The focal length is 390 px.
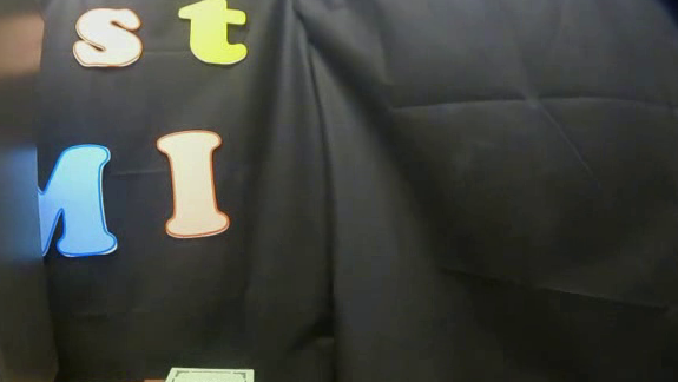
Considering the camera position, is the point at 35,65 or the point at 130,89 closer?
the point at 35,65

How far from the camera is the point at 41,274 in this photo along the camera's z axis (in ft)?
1.535

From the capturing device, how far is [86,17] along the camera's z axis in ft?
2.370

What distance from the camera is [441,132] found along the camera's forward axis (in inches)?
28.38

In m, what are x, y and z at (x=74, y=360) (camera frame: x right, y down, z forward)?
(-0.558, 0.423, 0.591)

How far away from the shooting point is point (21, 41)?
14.82 inches

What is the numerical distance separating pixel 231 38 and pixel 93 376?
3.389ft

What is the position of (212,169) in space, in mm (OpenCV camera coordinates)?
(-284, -60, 824)

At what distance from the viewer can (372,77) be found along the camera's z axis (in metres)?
0.815

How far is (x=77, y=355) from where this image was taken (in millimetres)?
597

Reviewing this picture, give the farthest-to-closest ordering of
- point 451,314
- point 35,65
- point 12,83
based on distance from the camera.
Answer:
point 451,314 → point 35,65 → point 12,83

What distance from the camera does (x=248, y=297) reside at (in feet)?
2.720

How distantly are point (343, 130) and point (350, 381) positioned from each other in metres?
0.619

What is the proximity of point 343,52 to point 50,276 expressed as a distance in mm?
895

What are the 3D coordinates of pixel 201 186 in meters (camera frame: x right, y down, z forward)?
(-0.307, -0.014, 0.804)

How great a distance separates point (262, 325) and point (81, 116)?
2.319 feet

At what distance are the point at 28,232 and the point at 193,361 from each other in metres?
0.527

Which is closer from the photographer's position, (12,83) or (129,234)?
(12,83)

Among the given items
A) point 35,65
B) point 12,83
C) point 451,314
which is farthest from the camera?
point 451,314

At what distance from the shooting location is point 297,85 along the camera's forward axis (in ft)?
3.051

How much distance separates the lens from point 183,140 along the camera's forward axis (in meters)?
0.801

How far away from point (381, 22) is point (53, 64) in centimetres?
77.5
